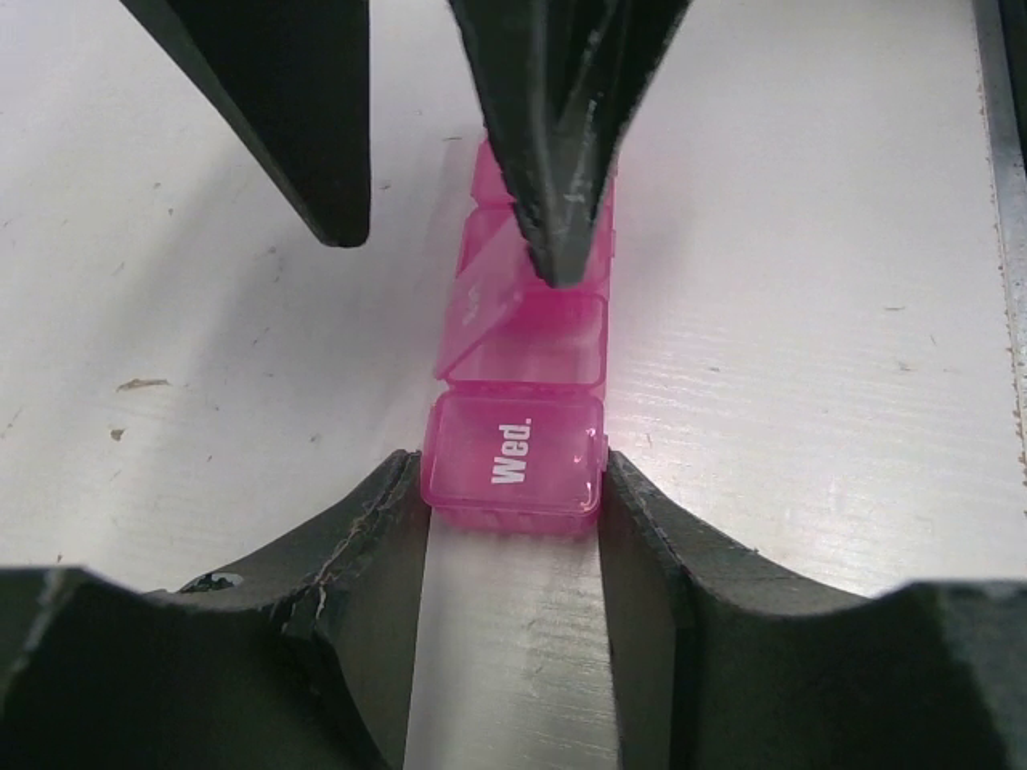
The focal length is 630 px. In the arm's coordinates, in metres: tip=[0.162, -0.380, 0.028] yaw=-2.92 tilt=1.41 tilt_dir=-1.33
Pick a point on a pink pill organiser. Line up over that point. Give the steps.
Pink pill organiser: pixel (515, 441)
Going straight down, the gripper lands at: (514, 467)
Gap right in the image ≈ 0.002 m
Gap up in the image ≈ 0.000 m
Image right, in the arm's axes = (cos(yaw), sin(yaw)) = (cos(-2.92), sin(-2.92)) = (-0.976, -0.220)
Image up, in the arm's axes = (-sin(yaw), cos(yaw)) = (0.220, -0.976)
Move = gap right × image right + gap up × image up = 0.002 × (-0.976, -0.220) + 0.000 × (0.220, -0.976) = (-0.002, 0.000) m
New position = tip + move = (0.162, -0.380) + (-0.002, 0.000) = (0.160, -0.380) m
Distance to move = √((-0.002)² + 0.000²) = 0.002 m
Lined up before the move (within 0.02 m)? 0.002 < 0.02, so yes
